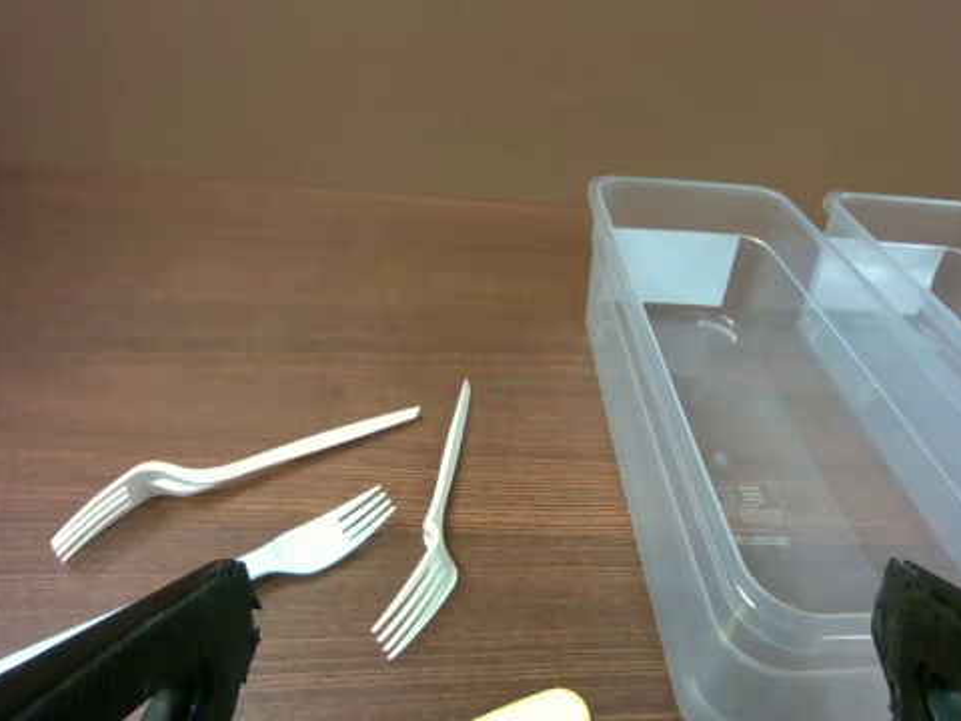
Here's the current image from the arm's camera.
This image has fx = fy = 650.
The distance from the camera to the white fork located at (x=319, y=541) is 28.5 centimetres.
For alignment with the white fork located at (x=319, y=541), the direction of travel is left.
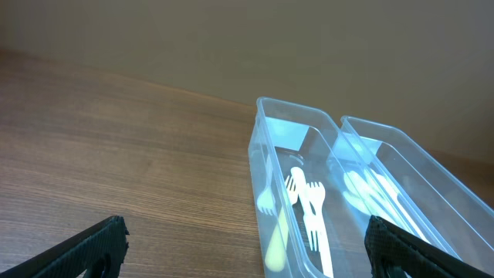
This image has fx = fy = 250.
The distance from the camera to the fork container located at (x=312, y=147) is 48.4 centimetres.
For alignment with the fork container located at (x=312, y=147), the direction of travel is right.
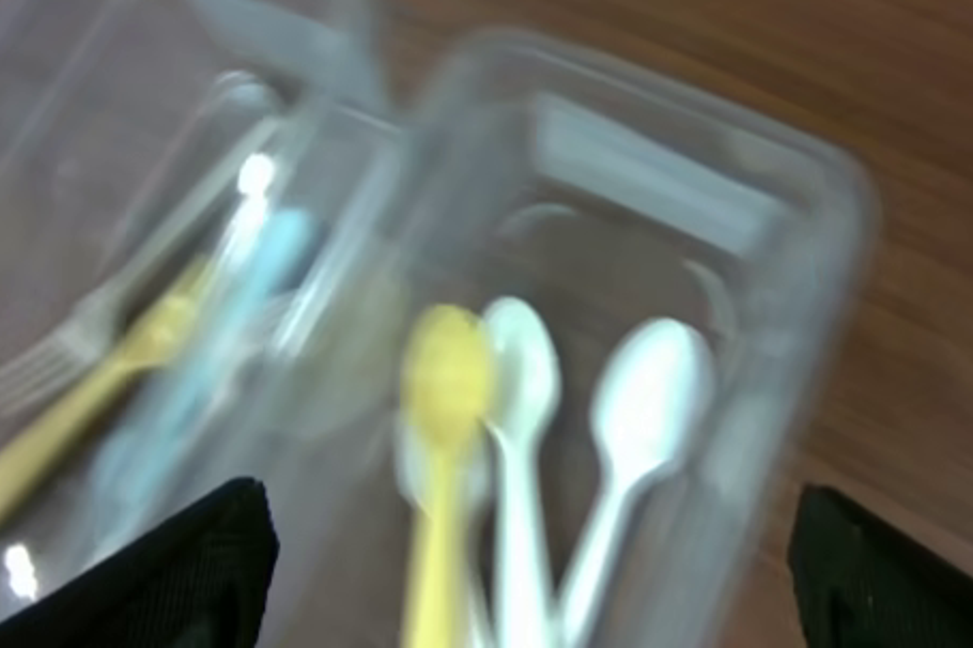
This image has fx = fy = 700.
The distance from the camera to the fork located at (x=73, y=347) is 30.3 centimetres.
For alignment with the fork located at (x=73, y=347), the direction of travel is left.
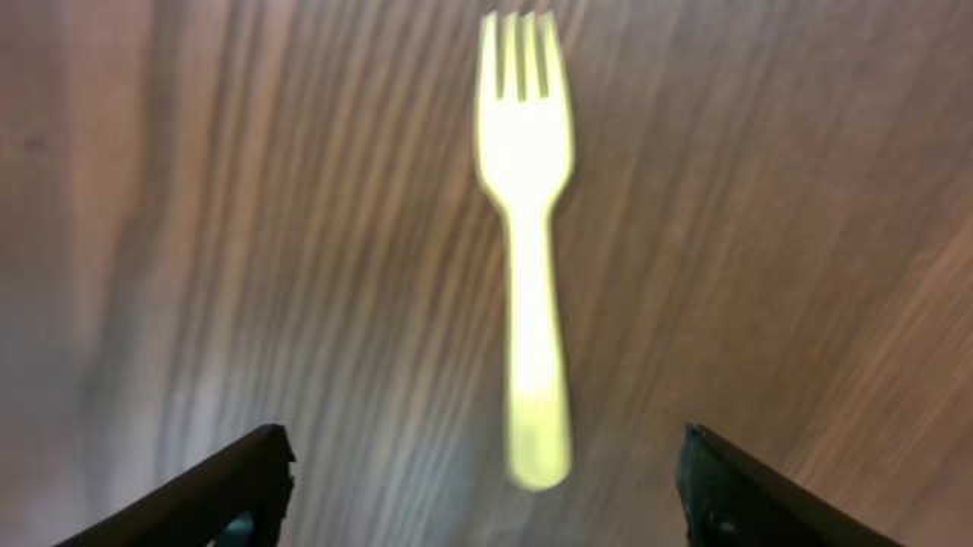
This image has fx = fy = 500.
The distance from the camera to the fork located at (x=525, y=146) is 13.7 centimetres.
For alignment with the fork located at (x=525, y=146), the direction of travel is right.
